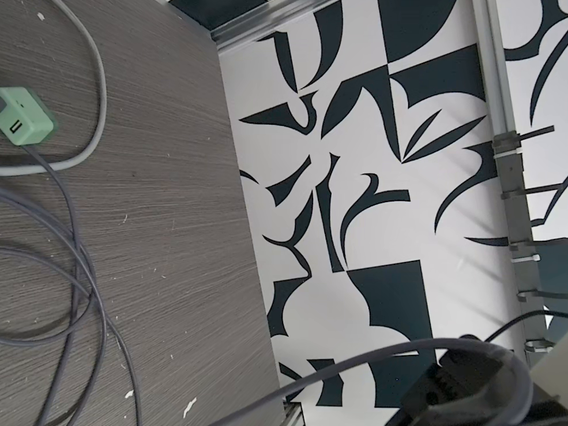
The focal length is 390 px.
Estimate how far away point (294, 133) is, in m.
0.78
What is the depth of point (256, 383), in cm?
71.0
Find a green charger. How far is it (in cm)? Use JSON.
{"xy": [25, 118], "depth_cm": 33.0}
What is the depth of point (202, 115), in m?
0.67
